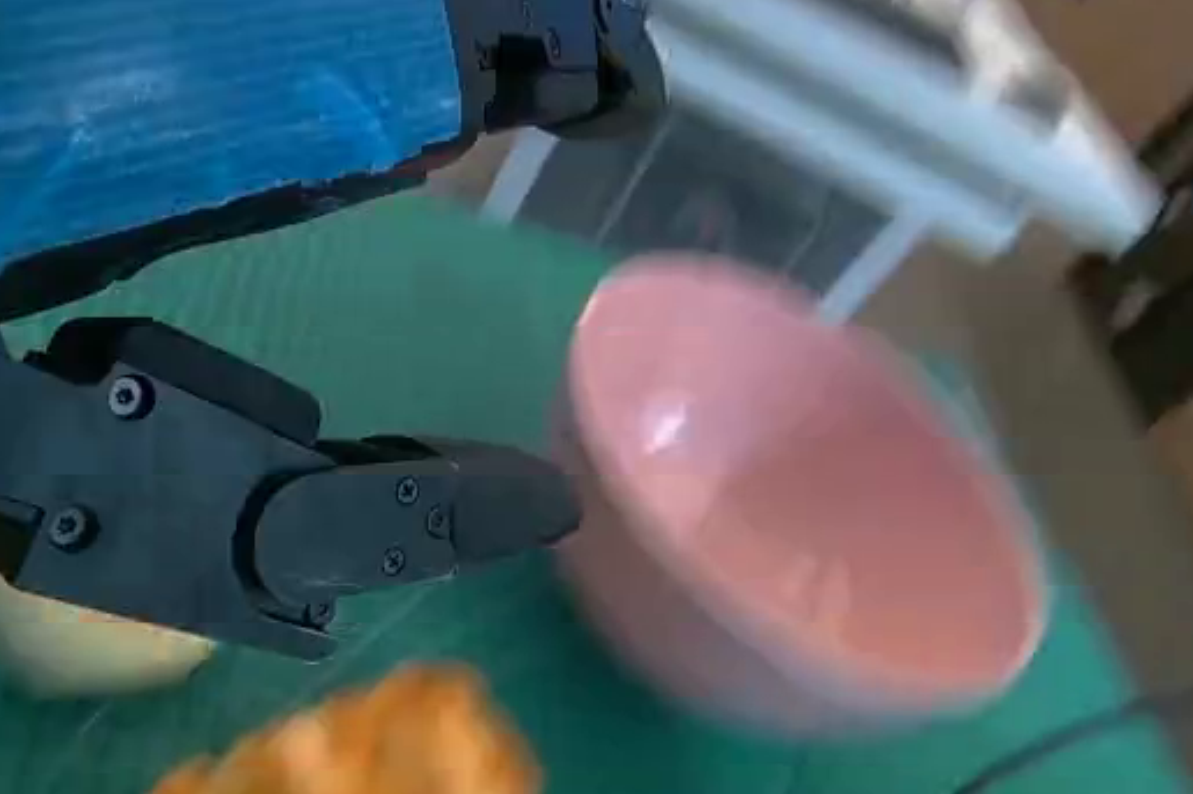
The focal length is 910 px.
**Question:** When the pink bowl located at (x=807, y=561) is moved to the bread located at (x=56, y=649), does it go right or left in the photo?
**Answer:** left

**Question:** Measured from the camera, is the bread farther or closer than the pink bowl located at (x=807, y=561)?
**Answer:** closer

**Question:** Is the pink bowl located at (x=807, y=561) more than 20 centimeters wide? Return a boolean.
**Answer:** False

